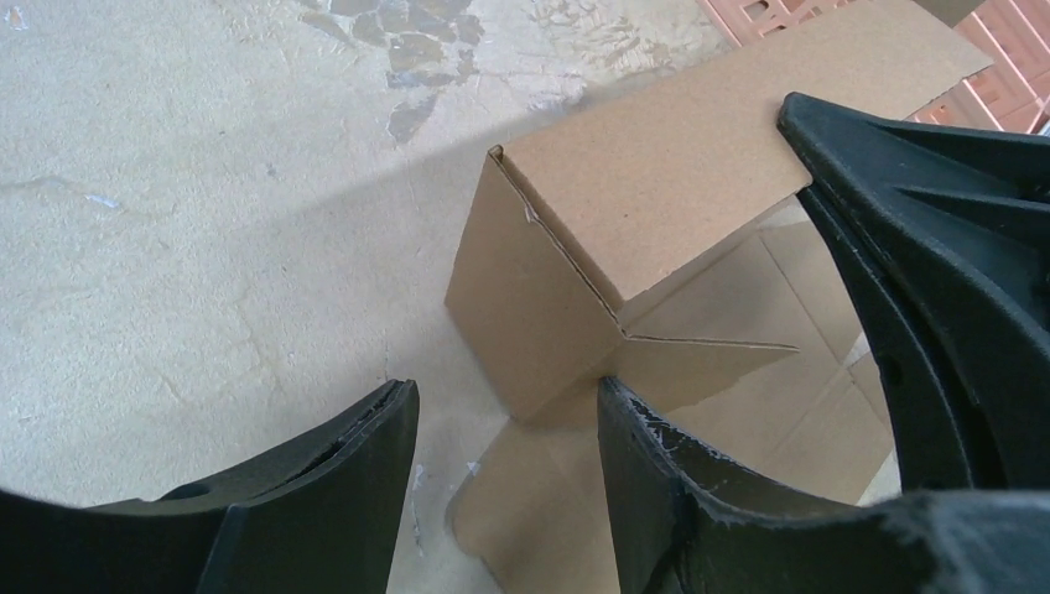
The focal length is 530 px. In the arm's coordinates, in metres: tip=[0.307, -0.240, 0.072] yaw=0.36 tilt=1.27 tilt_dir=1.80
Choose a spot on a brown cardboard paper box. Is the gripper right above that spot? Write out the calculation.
Brown cardboard paper box: at (643, 272)
Going straight down, the gripper lands at: (448, 428)
Gap right in the picture ~ 0.014 m
Gap up in the picture ~ 0.017 m
Picture right, in the arm's axes = (cos(yaw), sin(yaw)) = (cos(0.36), sin(0.36)) = (0.936, 0.352)
Picture up, in the arm's axes = (-sin(yaw), cos(yaw)) = (-0.352, 0.936)
Move = gap right * picture right + gap up * picture up = 0.014 * (0.936, 0.352) + 0.017 * (-0.352, 0.936) = (0.007, 0.021) m
New position = tip + move = (0.307, -0.240) + (0.007, 0.021) = (0.314, -0.219) m
Distance to move = sqrt(0.007**2 + 0.021**2) = 0.022 m
Lined up (within 0.02 m)? 0.022 >= 0.02, so no
